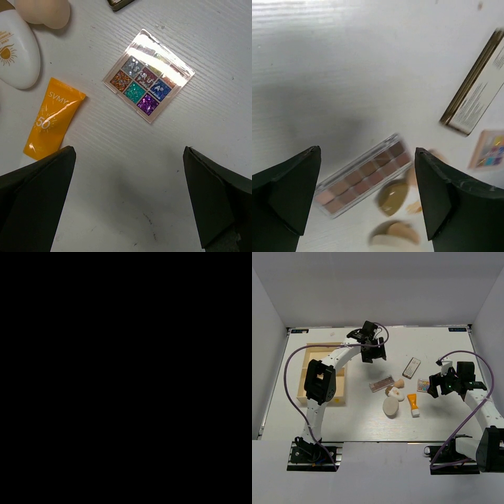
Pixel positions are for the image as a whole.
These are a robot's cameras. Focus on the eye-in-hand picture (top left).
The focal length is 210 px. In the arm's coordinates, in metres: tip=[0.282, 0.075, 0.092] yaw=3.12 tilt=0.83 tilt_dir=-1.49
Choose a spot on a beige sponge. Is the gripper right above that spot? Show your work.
Beige sponge: at (43, 11)
Going straight down, the gripper lands at: (140, 139)
Offset right in the picture: about -0.092 m
Offset up in the picture: about 0.126 m
Picture right, in the arm's axes = (cos(yaw), sin(yaw)) = (cos(3.12), sin(3.12)) = (-1.000, 0.022)
Picture up, in the arm's axes = (-sin(yaw), cos(yaw)) = (-0.022, -1.000)
Move = offset right * picture right + offset up * picture up = -0.092 * (-1.000, 0.022) + 0.126 * (-0.022, -1.000) = (0.089, -0.128) m
Goal = tip + move = (0.282, 0.075) + (0.089, -0.128) = (0.371, -0.053) m
Distance to move = sqrt(0.089^2 + (-0.128)^2) = 0.156 m
Lined up (within 0.02 m)? 0.156 >= 0.02, so no
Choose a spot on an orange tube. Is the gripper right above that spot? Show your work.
Orange tube: at (53, 118)
Going straight down, the gripper lands at: (140, 139)
Offset right in the picture: about -0.090 m
Offset up in the picture: about 0.022 m
Picture right, in the arm's axes = (cos(yaw), sin(yaw)) = (cos(3.12), sin(3.12)) = (-1.000, 0.022)
Picture up, in the arm's axes = (-sin(yaw), cos(yaw)) = (-0.022, -1.000)
Move = offset right * picture right + offset up * picture up = -0.090 * (-1.000, 0.022) + 0.022 * (-0.022, -1.000) = (0.090, -0.024) m
Goal = tip + move = (0.282, 0.075) + (0.090, -0.024) = (0.372, 0.051) m
Distance to move = sqrt(0.090^2 + (-0.024)^2) = 0.093 m
Lined up (within 0.02 m)? 0.093 >= 0.02, so no
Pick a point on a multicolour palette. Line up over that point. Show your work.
Multicolour palette: at (149, 75)
Going straight down, the gripper lands at: (140, 139)
Offset right in the picture: about 0.010 m
Offset up in the picture: about 0.069 m
Picture right, in the arm's axes = (cos(yaw), sin(yaw)) = (cos(3.12), sin(3.12)) = (-1.000, 0.022)
Picture up, in the arm's axes = (-sin(yaw), cos(yaw)) = (-0.022, -1.000)
Move = offset right * picture right + offset up * picture up = 0.010 * (-1.000, 0.022) + 0.069 * (-0.022, -1.000) = (-0.012, -0.069) m
Goal = tip + move = (0.282, 0.075) + (-0.012, -0.069) = (0.270, 0.006) m
Distance to move = sqrt((-0.012)^2 + (-0.069)^2) = 0.070 m
Lined up to begin with (within 0.02 m)? 0.070 >= 0.02, so no
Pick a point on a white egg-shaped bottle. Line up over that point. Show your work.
White egg-shaped bottle: at (5, 44)
Going straight down, the gripper lands at: (140, 139)
Offset right in the picture: about -0.140 m
Offset up in the picture: about 0.099 m
Picture right, in the arm's axes = (cos(yaw), sin(yaw)) = (cos(3.12), sin(3.12)) = (-1.000, 0.022)
Picture up, in the arm's axes = (-sin(yaw), cos(yaw)) = (-0.022, -1.000)
Move = offset right * picture right + offset up * picture up = -0.140 * (-1.000, 0.022) + 0.099 * (-0.022, -1.000) = (0.138, -0.102) m
Goal = tip + move = (0.282, 0.075) + (0.138, -0.102) = (0.420, -0.027) m
Distance to move = sqrt(0.138^2 + (-0.102)^2) = 0.172 m
Lined up to begin with (within 0.02 m)? 0.172 >= 0.02, so no
